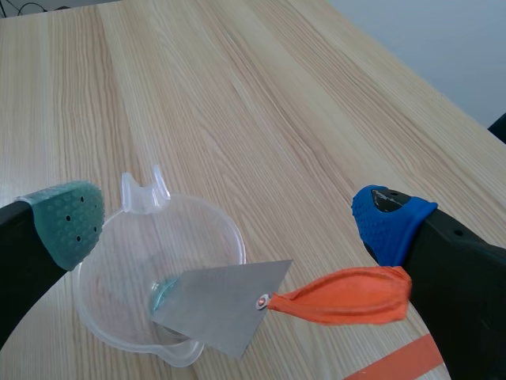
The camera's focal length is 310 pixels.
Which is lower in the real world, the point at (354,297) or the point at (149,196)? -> point at (149,196)
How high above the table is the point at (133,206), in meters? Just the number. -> 0.084
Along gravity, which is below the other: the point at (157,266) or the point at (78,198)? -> point at (157,266)
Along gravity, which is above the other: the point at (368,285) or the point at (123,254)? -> point at (368,285)
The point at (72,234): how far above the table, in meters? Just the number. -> 0.170
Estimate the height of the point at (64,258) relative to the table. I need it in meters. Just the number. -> 0.167
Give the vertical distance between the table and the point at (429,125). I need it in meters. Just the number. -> 0.000
